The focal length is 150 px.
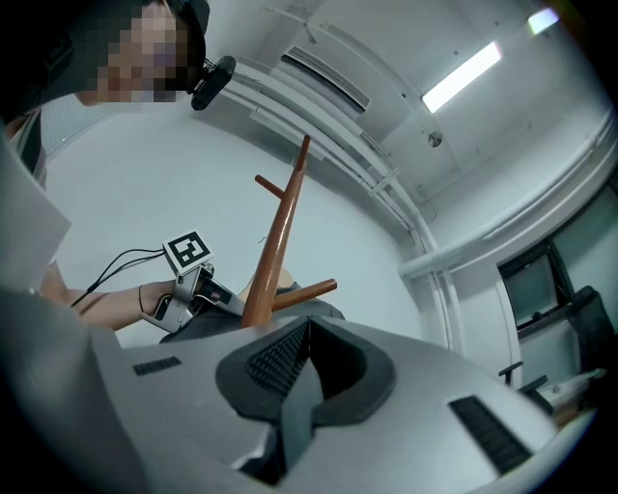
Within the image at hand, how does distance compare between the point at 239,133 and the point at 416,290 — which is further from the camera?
the point at 416,290

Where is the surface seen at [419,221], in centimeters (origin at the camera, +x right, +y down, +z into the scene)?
(127.3, -28.4, 145.5)

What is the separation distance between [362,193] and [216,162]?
1.727 metres

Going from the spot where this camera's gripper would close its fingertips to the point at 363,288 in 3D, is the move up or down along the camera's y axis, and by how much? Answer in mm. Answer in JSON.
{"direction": "down", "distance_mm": 273}

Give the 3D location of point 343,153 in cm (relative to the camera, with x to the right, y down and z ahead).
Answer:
(29.6, -82.5, 116.6)

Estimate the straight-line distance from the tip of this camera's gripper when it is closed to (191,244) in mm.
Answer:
214

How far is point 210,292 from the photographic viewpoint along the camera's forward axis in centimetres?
19.8

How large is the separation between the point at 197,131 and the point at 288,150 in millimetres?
854

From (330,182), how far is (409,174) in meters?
1.146

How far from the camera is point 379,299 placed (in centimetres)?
109.7

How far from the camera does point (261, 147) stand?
112.3 cm

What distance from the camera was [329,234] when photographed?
1085 millimetres

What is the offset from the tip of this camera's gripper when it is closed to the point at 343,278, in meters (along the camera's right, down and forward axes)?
(0.232, 0.169, 0.859)

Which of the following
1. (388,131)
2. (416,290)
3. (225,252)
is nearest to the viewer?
(225,252)

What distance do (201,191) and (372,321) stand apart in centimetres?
137.3

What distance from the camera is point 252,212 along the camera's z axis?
0.785 meters

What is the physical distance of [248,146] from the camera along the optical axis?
3.414ft

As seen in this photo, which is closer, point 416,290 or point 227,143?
point 227,143

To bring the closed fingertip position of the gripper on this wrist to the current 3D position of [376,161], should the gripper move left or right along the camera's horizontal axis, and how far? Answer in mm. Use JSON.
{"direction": "right", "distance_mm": 623}

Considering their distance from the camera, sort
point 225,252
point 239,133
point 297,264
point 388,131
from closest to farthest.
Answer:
1. point 225,252
2. point 297,264
3. point 239,133
4. point 388,131

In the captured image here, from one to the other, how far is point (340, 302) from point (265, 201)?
2.598 feet

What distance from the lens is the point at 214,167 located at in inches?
30.25

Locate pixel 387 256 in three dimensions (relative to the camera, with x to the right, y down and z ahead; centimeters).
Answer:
(85.1, 11.5, 149.0)

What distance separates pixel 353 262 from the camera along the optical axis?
1105 millimetres

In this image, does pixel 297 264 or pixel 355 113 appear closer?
pixel 297 264

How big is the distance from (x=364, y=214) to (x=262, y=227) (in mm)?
1236

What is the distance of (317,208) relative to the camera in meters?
1.144
